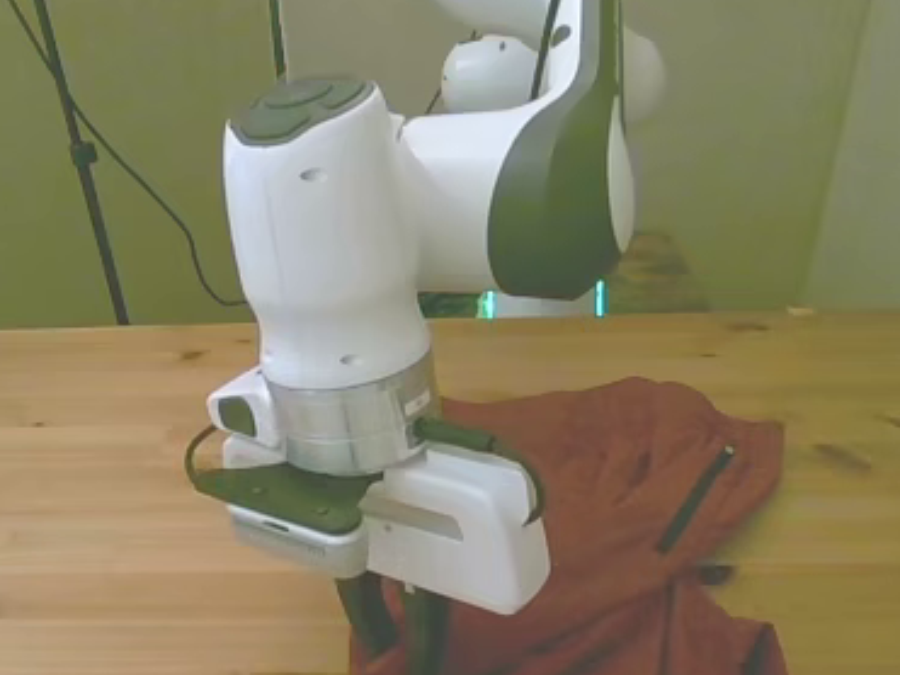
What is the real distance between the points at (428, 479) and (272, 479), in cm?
12.0
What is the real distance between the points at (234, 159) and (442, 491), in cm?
18.1
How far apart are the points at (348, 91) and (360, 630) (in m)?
0.310
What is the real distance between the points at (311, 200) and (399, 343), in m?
0.082
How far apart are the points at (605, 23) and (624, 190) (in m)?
0.112
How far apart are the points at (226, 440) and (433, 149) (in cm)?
19.9
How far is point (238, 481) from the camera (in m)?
0.566
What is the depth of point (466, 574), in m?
0.477
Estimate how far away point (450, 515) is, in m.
0.471
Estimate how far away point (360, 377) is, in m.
0.449
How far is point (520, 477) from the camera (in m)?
0.448
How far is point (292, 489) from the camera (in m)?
0.540
